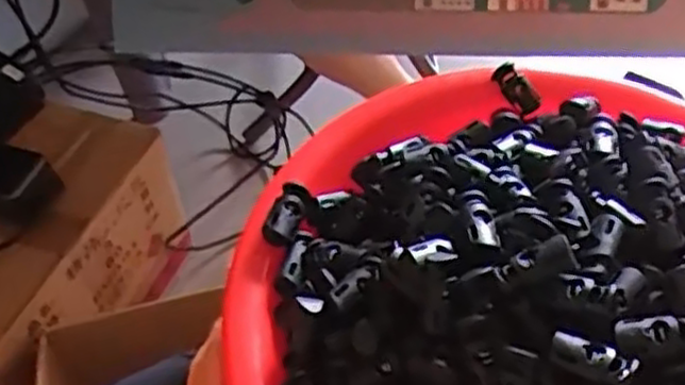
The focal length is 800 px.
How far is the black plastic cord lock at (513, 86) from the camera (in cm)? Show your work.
Endpoints: (498, 66), (534, 112)
True size ≈ 2.8 cm
Apparent size = √((534 − 498)² + (112 − 66)²) = 58 px
Distance from the camera = focal length × true size / apparent size = 800 × 2.8 / 58 = 38.6 cm
